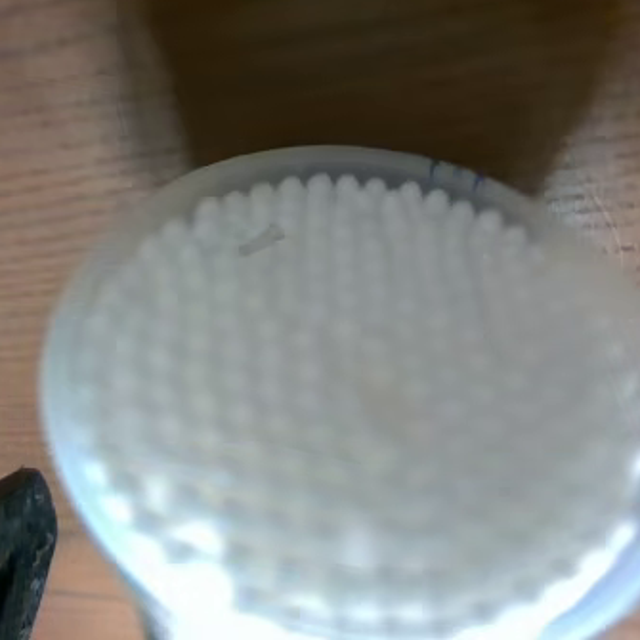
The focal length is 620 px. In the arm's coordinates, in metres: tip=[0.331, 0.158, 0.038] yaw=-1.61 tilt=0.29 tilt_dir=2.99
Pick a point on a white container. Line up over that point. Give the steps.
White container: at (329, 507)
Spot straight below the gripper: (364, 300)
Gap right in the picture ≈ -0.002 m
Gap up in the picture ≈ 0.023 m, after correcting for the viewing angle (in raw pixels, the point is below the landing spot)
Picture right, in the arm's axes = (cos(yaw), sin(yaw)) = (cos(-1.61), sin(-1.61)) = (-0.039, -0.999)
Picture up, in the arm's axes = (-sin(yaw), cos(yaw)) = (0.999, -0.039)
Move = gap right × picture right + gap up × picture up = -0.002 × (-0.039, -0.999) + 0.023 × (0.999, -0.039) = (0.023, 0.001) m
Target = tip + move = (0.331, 0.158) + (0.023, 0.001) = (0.354, 0.159) m
Length of the move = √(0.023² + 0.001²) = 0.023 m
Already lined up (within 0.02 m)? 0.023 ≥ 0.02, so no
